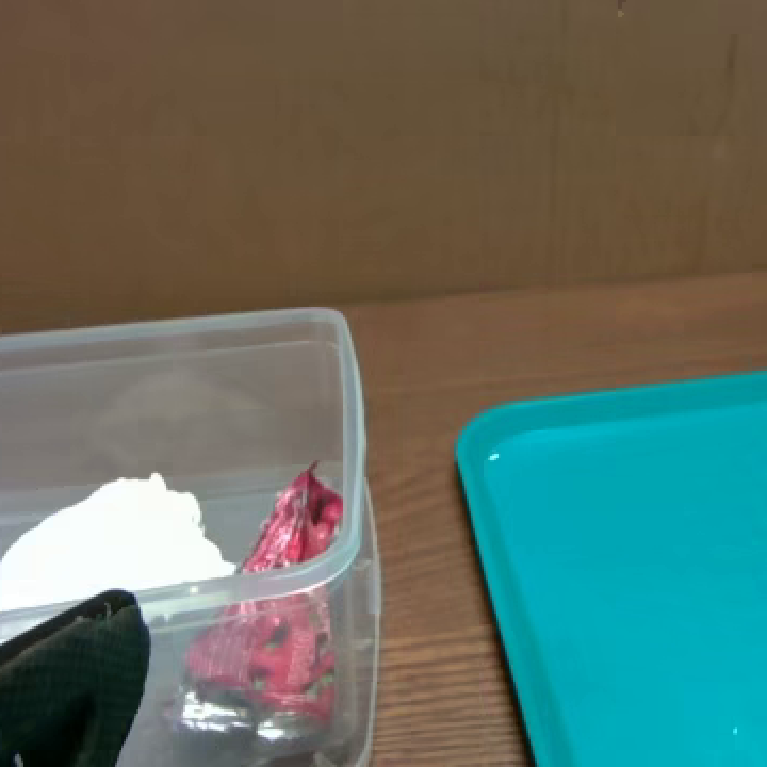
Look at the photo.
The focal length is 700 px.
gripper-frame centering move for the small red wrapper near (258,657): Left by 0.065 metres and down by 0.089 metres.
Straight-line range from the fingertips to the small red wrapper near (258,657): 0.134 metres.
